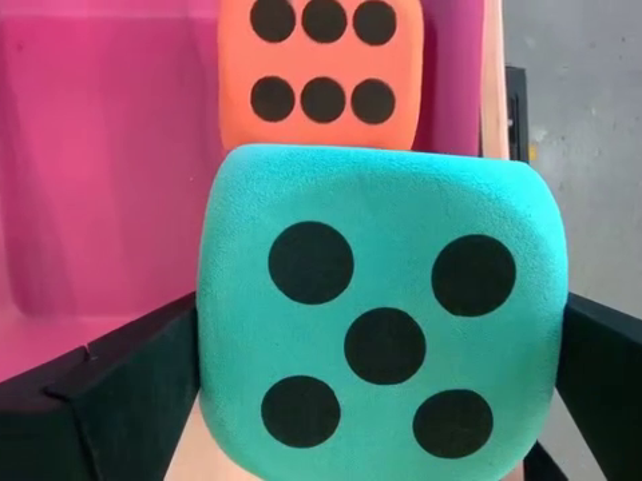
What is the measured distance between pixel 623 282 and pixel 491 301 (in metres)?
1.25

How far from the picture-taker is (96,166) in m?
0.25

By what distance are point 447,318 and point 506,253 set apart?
0.02 meters

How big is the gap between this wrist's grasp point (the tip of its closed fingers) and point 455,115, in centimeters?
11.2

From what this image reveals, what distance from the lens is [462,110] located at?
0.18 metres

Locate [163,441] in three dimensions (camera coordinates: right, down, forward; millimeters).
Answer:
(-30, 38, 84)

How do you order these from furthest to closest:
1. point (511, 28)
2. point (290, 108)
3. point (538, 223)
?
1. point (511, 28)
2. point (290, 108)
3. point (538, 223)

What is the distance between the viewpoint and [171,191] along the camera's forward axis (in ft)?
0.81

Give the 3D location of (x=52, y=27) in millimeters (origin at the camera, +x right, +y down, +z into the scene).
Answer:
(-143, -114, 237)

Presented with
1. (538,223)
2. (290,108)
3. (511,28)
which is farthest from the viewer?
(511,28)

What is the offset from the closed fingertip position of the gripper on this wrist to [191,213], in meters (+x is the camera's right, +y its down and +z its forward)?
(-0.088, -0.034, 0.141)

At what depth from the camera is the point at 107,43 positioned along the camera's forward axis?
238 mm

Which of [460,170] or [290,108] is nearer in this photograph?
[460,170]

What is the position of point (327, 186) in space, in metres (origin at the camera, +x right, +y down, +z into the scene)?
(0.001, -0.011, 0.086)

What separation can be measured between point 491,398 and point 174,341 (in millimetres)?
66

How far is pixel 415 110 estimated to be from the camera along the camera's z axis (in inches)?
6.51

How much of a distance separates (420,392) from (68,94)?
24.5cm

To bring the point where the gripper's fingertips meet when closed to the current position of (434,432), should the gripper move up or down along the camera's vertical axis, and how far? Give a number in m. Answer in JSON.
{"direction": "down", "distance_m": 0.023}

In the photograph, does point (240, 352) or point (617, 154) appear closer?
point (240, 352)

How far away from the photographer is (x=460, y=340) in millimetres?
89

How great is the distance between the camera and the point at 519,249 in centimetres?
8.5

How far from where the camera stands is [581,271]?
1.08m

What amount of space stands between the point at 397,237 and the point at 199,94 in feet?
0.63

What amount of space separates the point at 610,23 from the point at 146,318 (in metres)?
1.30

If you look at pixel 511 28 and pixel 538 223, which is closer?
pixel 538 223

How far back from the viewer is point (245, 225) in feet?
0.28

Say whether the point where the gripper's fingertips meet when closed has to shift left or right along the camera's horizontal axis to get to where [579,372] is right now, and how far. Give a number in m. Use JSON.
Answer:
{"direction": "right", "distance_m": 0.037}
